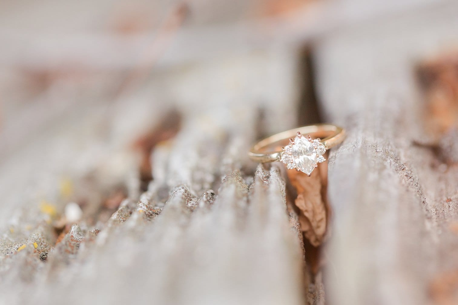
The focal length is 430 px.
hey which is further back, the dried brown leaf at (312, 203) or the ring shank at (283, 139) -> the ring shank
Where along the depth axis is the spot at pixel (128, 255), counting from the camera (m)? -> Approximately 0.067 m.
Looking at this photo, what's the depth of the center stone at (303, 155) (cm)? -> Somewhere near 8.1 cm.
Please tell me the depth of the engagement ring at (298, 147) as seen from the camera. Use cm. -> About 8.3 cm.
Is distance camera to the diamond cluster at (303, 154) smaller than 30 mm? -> No.
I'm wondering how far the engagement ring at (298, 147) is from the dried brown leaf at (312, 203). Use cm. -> I'd say 1.1 cm.
